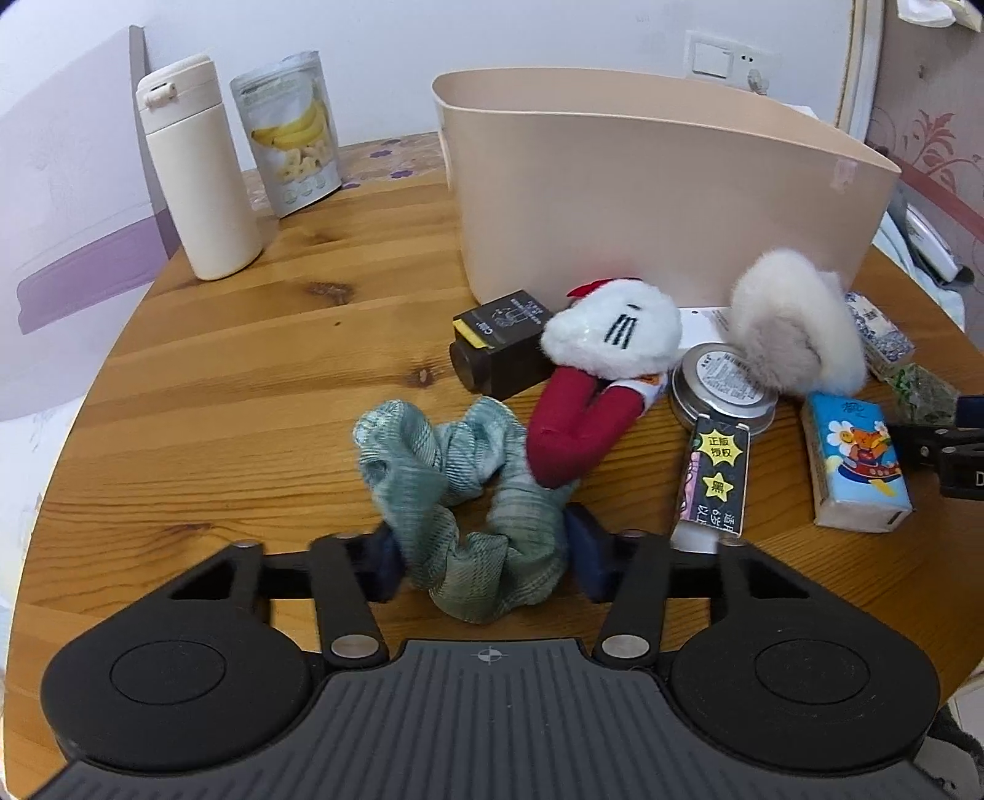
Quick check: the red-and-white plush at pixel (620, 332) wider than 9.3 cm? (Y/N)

N.

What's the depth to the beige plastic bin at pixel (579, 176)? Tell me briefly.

The distance between the lens and the beige plastic bin at pixel (579, 176) is 17.1 cm.

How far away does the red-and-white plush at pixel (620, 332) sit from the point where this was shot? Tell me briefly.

Looking through the camera, the red-and-white plush at pixel (620, 332) is about 16.4 cm away.

